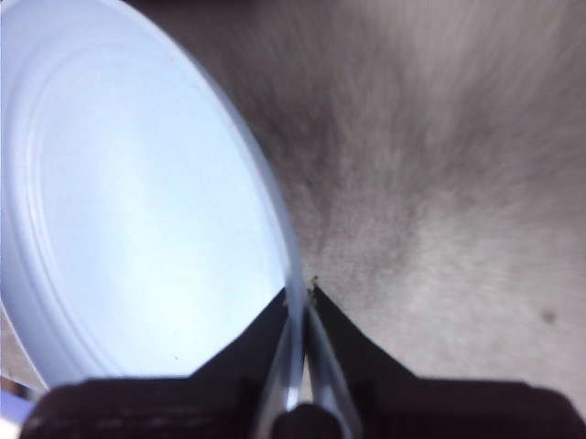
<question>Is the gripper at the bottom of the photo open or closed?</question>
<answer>The gripper is closed, or nearly so, at the rim of the dish.</answer>
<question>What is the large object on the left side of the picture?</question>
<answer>A pale blue-white plate</answer>
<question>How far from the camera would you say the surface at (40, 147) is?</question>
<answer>Roughly 19.6 cm.</answer>
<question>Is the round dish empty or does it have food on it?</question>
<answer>The dish looks empty.</answer>
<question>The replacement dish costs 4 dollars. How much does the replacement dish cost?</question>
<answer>4 dollars</answer>
